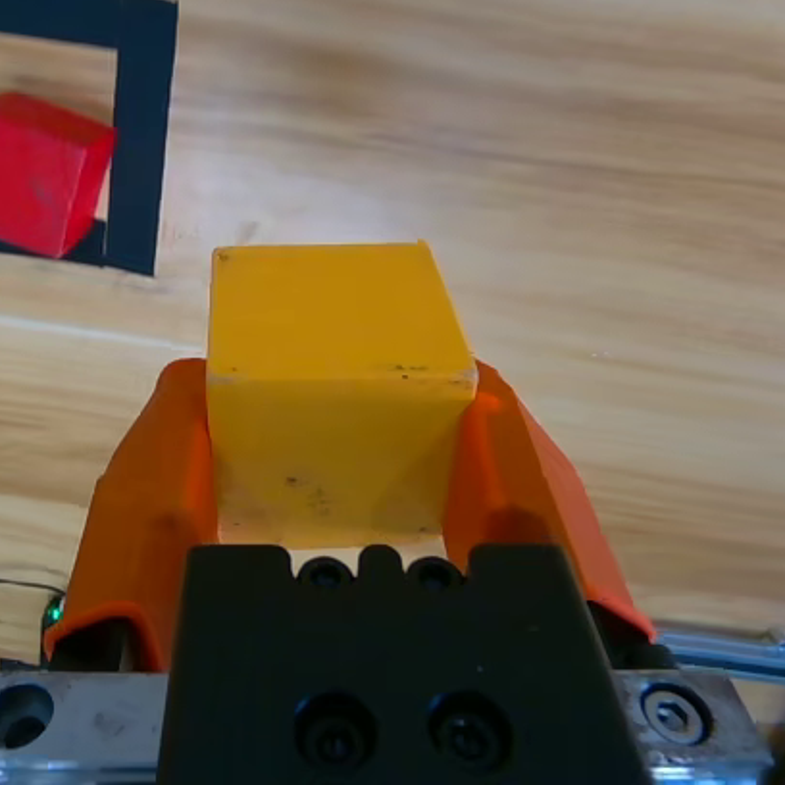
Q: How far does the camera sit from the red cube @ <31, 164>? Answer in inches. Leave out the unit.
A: 9.5
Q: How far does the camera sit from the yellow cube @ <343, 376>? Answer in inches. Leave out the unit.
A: 4.6
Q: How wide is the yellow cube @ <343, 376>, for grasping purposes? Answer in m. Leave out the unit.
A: 0.042
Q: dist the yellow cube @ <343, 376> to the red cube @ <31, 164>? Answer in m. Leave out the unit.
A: 0.167
